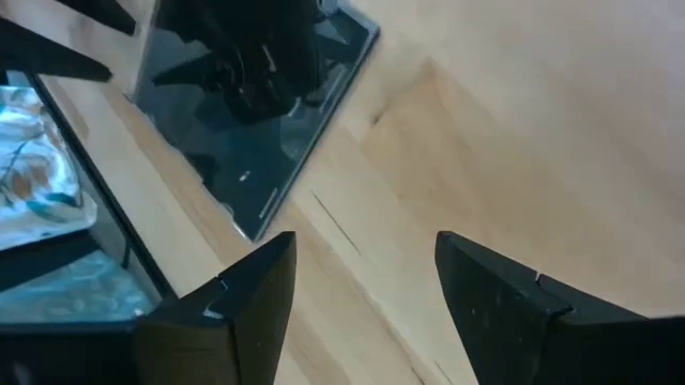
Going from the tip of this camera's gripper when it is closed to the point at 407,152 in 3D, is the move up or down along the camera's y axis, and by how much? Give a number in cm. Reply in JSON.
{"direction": "up", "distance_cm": 3.4}

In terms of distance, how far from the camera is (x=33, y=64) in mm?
182

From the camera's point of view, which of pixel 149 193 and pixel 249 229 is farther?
pixel 149 193

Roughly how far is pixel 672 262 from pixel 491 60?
0.256 feet

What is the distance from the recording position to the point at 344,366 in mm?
173

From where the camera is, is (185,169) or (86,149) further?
(86,149)

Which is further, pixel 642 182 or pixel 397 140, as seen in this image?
pixel 397 140

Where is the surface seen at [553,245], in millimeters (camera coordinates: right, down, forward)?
(69, 17, 111)

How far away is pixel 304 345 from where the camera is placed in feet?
0.61

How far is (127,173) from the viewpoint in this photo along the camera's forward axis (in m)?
0.25

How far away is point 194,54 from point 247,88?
1.77 inches

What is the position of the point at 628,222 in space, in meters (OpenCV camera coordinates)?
(0.084, 0.009, 0.100)

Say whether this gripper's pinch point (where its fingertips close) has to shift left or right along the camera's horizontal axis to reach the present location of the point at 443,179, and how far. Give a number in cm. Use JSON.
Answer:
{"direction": "right", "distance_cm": 2.7}

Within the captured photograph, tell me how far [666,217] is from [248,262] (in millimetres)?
113

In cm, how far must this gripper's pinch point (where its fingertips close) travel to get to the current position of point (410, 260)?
3.7

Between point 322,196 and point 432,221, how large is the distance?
52mm

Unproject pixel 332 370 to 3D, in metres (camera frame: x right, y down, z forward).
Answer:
(-0.004, 0.091, 0.177)

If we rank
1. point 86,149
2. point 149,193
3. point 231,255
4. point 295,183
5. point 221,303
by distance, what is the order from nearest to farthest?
point 221,303 → point 295,183 → point 231,255 → point 149,193 → point 86,149

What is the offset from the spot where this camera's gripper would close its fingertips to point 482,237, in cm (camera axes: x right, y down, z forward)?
(4.0, -0.3, 1.4)

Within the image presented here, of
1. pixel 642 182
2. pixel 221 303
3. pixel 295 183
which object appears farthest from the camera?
pixel 295 183

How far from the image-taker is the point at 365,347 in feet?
0.53

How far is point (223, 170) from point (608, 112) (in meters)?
0.17

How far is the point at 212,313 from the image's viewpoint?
5.9cm

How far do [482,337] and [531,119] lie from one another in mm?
69

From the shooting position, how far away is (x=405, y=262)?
0.14 m

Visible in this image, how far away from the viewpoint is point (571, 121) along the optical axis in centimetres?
10.3

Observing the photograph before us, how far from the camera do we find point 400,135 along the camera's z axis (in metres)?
0.13
